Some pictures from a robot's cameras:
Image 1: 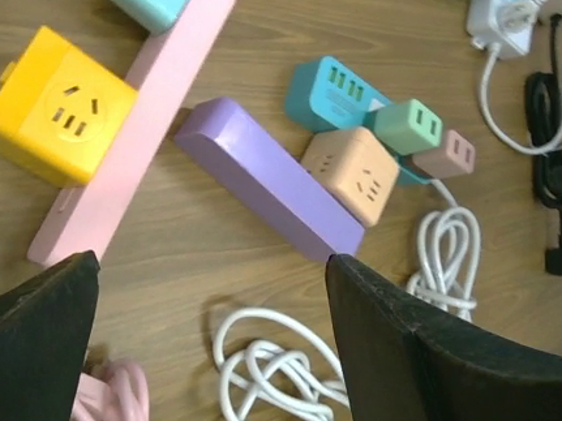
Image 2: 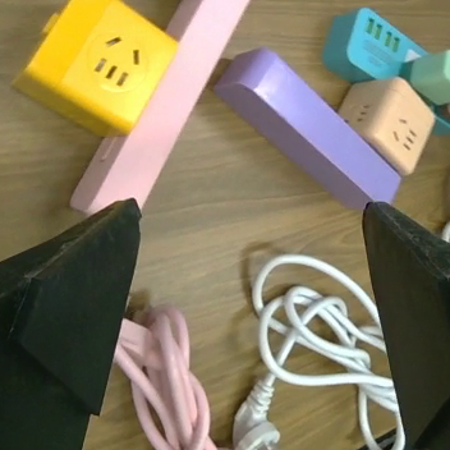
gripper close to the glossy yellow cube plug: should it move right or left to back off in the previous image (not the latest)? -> right
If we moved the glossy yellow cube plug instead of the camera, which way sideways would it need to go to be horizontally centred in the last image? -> right
